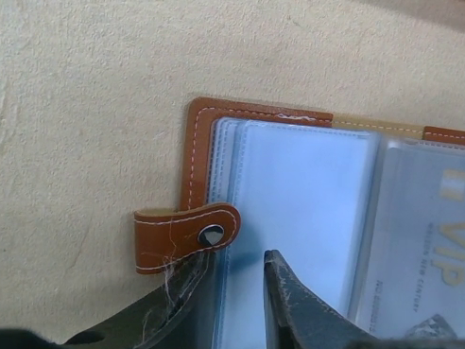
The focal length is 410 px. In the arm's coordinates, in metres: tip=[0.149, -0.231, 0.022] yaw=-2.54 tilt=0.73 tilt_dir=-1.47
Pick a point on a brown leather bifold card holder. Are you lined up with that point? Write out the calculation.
Brown leather bifold card holder: at (199, 154)
Where the gripper would land, going straight down: (231, 252)
Error right in the picture ≈ -0.011 m
Error up in the picture ≈ 0.038 m
Picture right, in the arm's axes = (cos(yaw), sin(yaw)) = (cos(-2.54), sin(-2.54)) = (-0.824, -0.566)
Picture up, in the arm's axes = (-sin(yaw), cos(yaw)) = (0.566, -0.824)
Move = error right × picture right + error up × picture up = -0.011 × (-0.824, -0.566) + 0.038 × (0.566, -0.824) = (0.031, -0.025) m
Goal = tip + move = (0.149, -0.231) + (0.031, -0.025) = (0.180, -0.256) m
Length of the move = √(0.031² + (-0.025)²) = 0.040 m
Lined up (within 0.02 m)? 0.040 ≥ 0.02, so no
